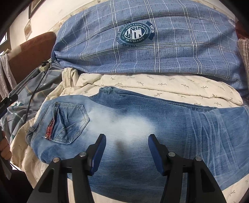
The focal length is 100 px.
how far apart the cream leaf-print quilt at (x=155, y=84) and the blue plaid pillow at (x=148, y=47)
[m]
0.170 m.
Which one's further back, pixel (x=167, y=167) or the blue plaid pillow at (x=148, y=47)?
The blue plaid pillow at (x=148, y=47).
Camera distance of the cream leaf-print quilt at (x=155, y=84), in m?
0.269 m.
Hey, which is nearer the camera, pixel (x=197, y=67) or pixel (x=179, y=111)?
Pixel (x=179, y=111).
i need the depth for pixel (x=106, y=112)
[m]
0.199 m.
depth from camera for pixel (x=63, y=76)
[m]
0.347 m.
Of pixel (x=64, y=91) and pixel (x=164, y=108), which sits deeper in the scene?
Pixel (x=64, y=91).
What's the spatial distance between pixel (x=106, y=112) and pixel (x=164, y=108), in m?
0.120 m.
